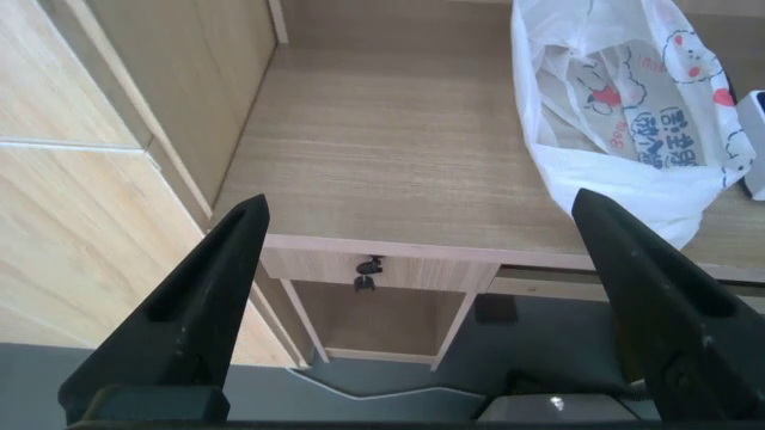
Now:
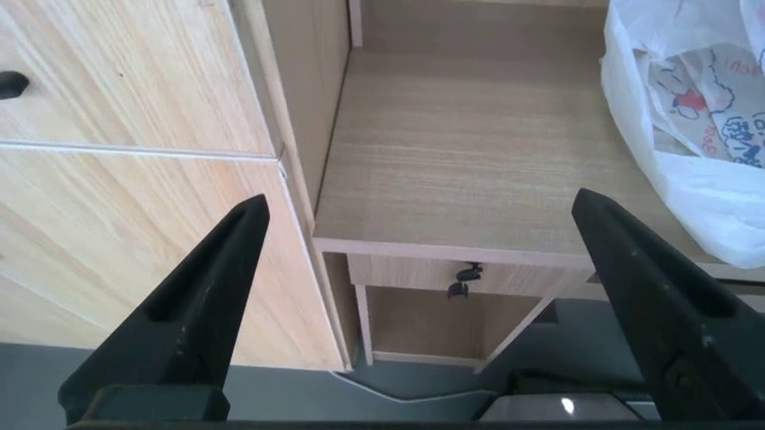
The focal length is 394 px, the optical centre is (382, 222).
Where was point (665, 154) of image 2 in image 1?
[545, 147]
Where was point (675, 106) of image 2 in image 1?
[590, 102]
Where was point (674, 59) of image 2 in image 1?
[595, 55]
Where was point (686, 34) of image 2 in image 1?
[601, 31]
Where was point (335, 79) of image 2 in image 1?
[246, 74]
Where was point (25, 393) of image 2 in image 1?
out of view
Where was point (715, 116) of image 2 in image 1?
[627, 112]
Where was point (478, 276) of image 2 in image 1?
[380, 269]
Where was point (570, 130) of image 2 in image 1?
[482, 125]
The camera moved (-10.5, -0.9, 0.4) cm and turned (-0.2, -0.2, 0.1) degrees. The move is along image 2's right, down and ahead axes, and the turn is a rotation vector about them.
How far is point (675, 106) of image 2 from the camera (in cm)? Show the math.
In image 1: (590, 102)
Lens distortion: small
Corrected for the turn = (590, 102) rotated by (0.2, 0.2, -0.1) degrees = (592, 100)
Parallax in x = 592 - 675 = -83 px
Pixels from centre = 592 - 382 = 210 px
Depth = (focal length * move right - pixels from centre * move ahead) / parallax = (394 * (-10.5) - 210 * 0.4) / (-83) = (-4137 - 84) / (-83) = -4221 / (-83) = 50.9 cm
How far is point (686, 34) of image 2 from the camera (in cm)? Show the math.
In image 1: (601, 31)
Lens distortion: small
Corrected for the turn = (601, 31) rotated by (0.2, 0.2, -0.1) degrees = (603, 29)
Parallax in x = 603 - 686 = -83 px
Pixels from centre = 603 - 382 = 221 px
Depth = (focal length * move right - pixels from centre * move ahead) / parallax = (394 * (-10.5) - 221 * 0.4) / (-83) = (-4137 - 88.4) / (-83) = -4225.4 / (-83) = 50.9 cm
